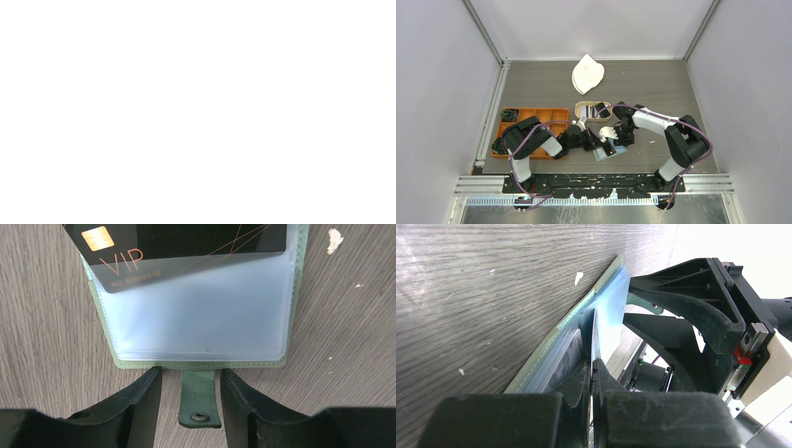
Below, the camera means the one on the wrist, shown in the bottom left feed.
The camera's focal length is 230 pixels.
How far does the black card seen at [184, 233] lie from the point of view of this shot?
0.097 metres.
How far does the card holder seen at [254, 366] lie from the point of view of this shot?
0.135 metres.
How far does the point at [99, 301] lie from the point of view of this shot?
0.121 metres.
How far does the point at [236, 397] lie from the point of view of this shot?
0.093 metres.
